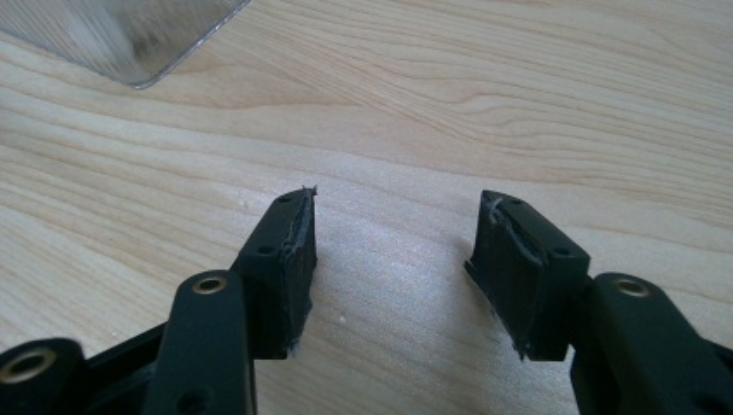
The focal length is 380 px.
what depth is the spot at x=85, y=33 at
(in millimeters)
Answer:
126 mm or so.
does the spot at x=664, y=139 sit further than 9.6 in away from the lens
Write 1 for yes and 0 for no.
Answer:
0
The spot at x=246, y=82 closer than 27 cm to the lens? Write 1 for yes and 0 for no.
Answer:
1
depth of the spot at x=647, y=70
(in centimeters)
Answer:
Approximately 15.1 cm.
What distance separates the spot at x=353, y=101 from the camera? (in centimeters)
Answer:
About 14.1 cm from the camera.
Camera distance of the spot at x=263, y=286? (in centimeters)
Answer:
Roughly 6.9 cm.
